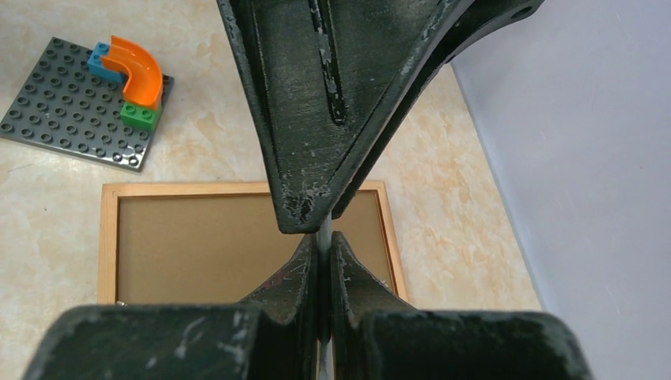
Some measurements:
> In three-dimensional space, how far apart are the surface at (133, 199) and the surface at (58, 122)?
~11.1 cm.
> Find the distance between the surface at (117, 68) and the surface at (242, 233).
~22.3 cm.
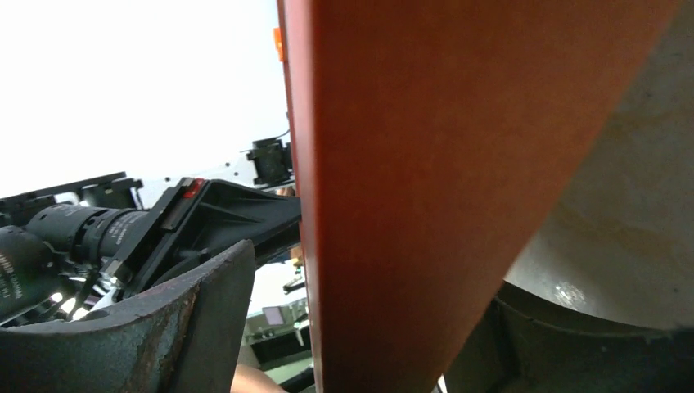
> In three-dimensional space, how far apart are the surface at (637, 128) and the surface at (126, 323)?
~11.6 cm.
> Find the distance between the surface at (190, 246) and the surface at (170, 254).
~1.4 cm.
